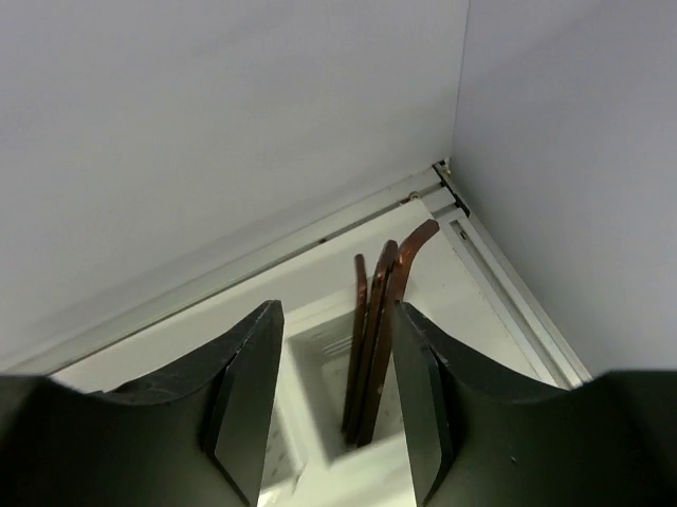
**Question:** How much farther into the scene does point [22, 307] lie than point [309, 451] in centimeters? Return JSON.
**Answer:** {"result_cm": 14.8}

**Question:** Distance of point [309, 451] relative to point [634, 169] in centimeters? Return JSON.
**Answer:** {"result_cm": 23.5}

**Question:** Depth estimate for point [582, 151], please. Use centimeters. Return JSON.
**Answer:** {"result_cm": 25.7}

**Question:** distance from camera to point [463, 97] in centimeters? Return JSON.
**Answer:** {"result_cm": 36.7}

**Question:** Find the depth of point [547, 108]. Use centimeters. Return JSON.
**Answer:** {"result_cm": 27.0}

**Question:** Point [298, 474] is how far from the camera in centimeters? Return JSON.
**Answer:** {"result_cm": 22.3}

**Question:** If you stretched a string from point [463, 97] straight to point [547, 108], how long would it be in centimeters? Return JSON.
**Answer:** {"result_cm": 10.9}

